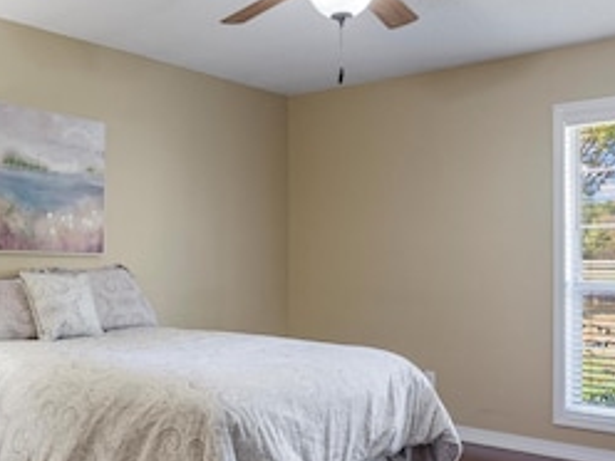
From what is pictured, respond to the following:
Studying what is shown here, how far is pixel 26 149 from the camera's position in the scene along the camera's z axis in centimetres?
376

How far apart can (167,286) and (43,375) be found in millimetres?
2040

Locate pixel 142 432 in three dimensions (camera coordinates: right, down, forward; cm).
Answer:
(-54, 65, 229)

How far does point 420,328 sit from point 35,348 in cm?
280

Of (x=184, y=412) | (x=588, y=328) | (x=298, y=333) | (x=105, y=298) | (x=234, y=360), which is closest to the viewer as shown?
(x=184, y=412)

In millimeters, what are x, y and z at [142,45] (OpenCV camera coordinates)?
(-994, -1095, 4291)

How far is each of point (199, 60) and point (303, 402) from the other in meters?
2.82

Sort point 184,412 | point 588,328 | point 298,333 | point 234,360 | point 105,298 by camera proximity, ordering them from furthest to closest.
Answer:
1. point 298,333
2. point 588,328
3. point 105,298
4. point 234,360
5. point 184,412

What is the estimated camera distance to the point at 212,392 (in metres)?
2.25

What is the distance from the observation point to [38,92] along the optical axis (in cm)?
387

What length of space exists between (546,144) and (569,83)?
372 millimetres

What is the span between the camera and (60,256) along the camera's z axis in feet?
13.0

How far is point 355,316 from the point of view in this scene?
540 cm

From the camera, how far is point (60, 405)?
8.22 ft

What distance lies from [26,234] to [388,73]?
2649 mm

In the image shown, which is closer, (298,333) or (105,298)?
(105,298)

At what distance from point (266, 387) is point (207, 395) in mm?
245

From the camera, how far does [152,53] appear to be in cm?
446

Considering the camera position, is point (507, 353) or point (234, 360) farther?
point (507, 353)

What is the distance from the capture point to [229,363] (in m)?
2.71

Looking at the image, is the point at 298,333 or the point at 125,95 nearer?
the point at 125,95

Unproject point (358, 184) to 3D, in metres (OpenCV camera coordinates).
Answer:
(0.33, -0.33, 5.40)

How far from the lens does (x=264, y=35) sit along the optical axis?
4.18 metres
